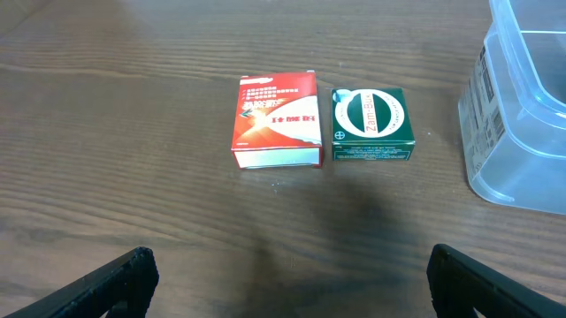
Query: fingertips—the red box @ x=278, y=140 distance (cm)? A rough figure will do.
Result: 14 centimeters
Query: What distance is the green box @ x=372, y=131 from the robot's fingertips (cm)? A rough figure will do.
Result: 16 centimeters
